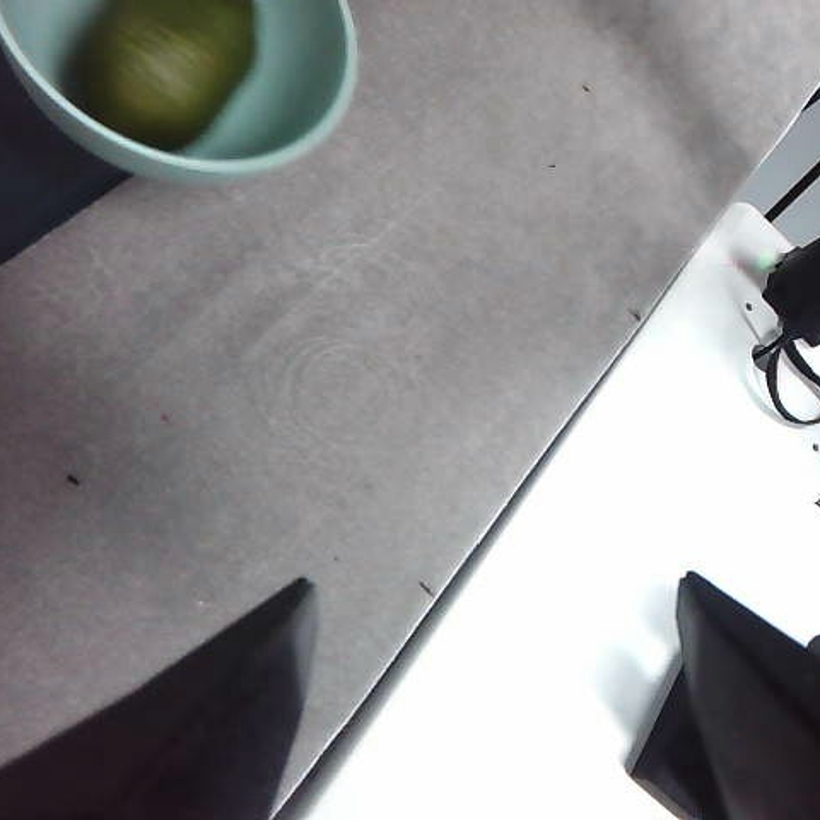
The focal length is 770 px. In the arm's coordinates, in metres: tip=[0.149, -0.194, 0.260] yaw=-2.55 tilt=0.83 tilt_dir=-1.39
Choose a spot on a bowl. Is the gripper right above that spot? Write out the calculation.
Bowl: pixel (274, 110)
Going straight down, the gripper lands at: (269, 680)
Error right in the image ≈ -0.033 m
Error up in the image ≈ 0.244 m
Image right, in the arm's axes = (cos(yaw), sin(yaw)) = (cos(-2.55), sin(-2.55)) = (-0.830, -0.558)
Image up, in the arm's axes = (-sin(yaw), cos(yaw)) = (0.558, -0.830)
Move = error right · image right + error up · image up = -0.033 · (-0.830, -0.558) + 0.244 · (0.558, -0.830) = (0.164, -0.184) m
Target = tip + move = (0.149, -0.194) + (0.164, -0.184) = (0.313, -0.378) m
Distance to move = √(0.164² + (-0.184)²) = 0.246 m
Lined up (within 0.02 m)? 0.246 ≥ 0.02, so no
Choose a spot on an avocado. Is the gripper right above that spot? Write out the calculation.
Avocado: pixel (166, 64)
Going straight down, the gripper lands at: (269, 680)
Error right in the image ≈ -0.078 m
Error up in the image ≈ 0.232 m
Image right, in the arm's axes = (cos(yaw), sin(yaw)) = (cos(-2.55), sin(-2.55)) = (-0.830, -0.558)
Image up, in the arm's axes = (-sin(yaw), cos(yaw)) = (0.558, -0.830)
Move = error right · image right + error up · image up = -0.078 · (-0.830, -0.558) + 0.232 · (0.558, -0.830) = (0.194, -0.149) m
Target = tip + move = (0.149, -0.194) + (0.194, -0.149) = (0.343, -0.343) m
Distance to move = √(0.194² + (-0.149)²) = 0.245 m
Lined up (within 0.02 m)? 0.245 ≥ 0.02, so no
